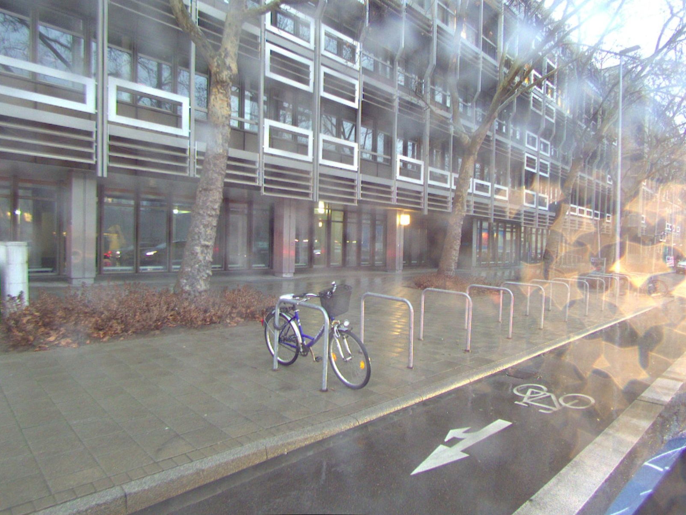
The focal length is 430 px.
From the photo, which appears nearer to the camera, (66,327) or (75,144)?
(66,327)

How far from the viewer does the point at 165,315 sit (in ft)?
22.9

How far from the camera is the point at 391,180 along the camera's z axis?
19305mm

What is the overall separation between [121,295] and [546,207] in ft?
108

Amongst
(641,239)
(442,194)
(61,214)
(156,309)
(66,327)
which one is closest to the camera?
(66,327)

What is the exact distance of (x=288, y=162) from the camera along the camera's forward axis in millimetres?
14982

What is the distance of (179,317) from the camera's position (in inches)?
272

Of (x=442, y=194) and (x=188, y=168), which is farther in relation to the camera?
(x=442, y=194)

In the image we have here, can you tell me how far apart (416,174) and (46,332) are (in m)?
19.1

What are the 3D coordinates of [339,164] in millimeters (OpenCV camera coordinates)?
(-137, -3560, 16840)

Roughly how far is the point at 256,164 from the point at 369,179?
5815 millimetres

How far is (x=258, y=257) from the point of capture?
2323 centimetres

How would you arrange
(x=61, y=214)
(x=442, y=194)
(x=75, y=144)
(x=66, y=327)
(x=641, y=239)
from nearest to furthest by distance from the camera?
(x=66, y=327)
(x=75, y=144)
(x=61, y=214)
(x=442, y=194)
(x=641, y=239)

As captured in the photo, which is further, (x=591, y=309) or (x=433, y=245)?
(x=433, y=245)

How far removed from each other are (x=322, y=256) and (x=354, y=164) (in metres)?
8.21

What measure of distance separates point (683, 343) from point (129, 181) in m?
14.7

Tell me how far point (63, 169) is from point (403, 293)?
1042 centimetres

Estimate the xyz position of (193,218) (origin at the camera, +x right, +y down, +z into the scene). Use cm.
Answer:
(-301, -75, 835)

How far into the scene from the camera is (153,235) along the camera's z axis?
26145 millimetres

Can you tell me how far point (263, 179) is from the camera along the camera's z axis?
14.2 meters

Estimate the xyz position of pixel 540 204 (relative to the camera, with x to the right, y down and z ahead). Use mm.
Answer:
(14422, -3742, 32117)

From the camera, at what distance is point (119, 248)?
3047 cm

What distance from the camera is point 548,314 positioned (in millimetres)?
10383
